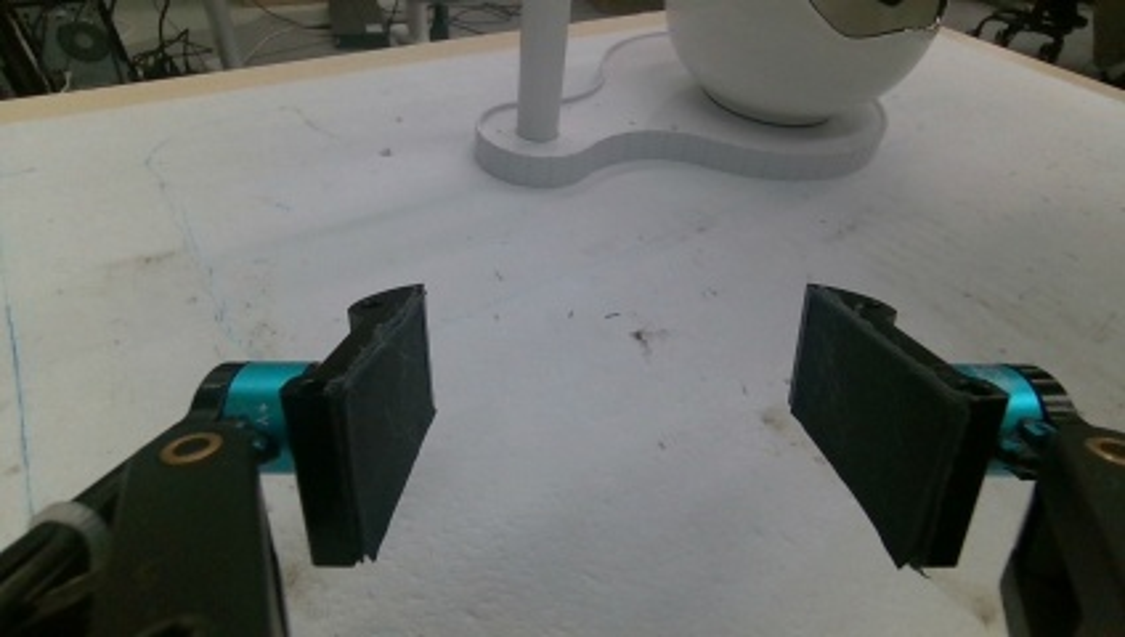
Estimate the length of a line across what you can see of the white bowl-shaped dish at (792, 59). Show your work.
Physical size ≈ 11.0 cm
Edge pixels: (683, 62), (916, 62)
Apparent size = 916 - 683 = 233 px
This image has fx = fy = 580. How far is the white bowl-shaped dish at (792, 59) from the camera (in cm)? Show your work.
Depth = focal length * physical size / apparent size = 580 * 11.0 / 233 = 27.4 cm
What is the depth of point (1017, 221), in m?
0.290
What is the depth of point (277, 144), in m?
0.271
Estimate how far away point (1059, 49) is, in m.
2.122
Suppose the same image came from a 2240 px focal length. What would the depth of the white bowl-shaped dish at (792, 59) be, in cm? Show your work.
Depth = focal length * physical size / apparent size = 2240 * 11.0 / 233 = 105.8 cm
